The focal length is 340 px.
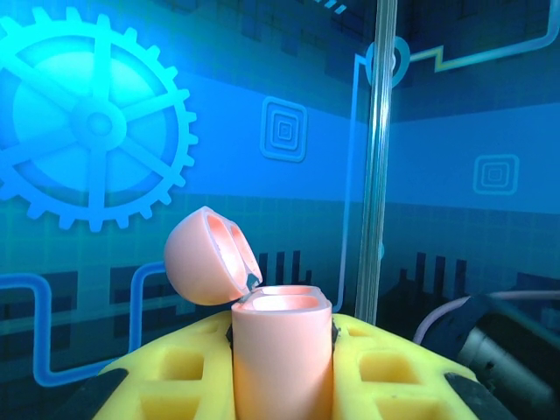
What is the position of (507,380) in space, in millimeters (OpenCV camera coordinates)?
(110, 83, 163)

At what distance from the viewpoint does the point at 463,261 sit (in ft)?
2.255

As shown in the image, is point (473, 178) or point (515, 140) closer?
point (515, 140)

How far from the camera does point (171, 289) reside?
53.8cm

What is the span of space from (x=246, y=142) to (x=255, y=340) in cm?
57.0

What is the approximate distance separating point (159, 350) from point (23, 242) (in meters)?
0.449

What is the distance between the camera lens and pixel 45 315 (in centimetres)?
43.1

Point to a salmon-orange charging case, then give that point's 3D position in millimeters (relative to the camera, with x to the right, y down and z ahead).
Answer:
[282, 350], at (0, 26, 63)

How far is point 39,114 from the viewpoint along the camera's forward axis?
41.6cm

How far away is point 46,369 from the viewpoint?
435 millimetres

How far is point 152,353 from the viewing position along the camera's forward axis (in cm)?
6.8

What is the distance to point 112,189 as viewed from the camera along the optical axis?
475 mm

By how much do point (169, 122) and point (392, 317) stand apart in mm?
651

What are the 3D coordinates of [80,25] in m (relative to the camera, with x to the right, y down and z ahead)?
(-0.259, -0.238, 0.437)

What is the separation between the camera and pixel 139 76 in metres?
0.489

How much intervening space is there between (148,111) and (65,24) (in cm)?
14.0

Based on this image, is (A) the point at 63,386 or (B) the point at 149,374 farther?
(A) the point at 63,386
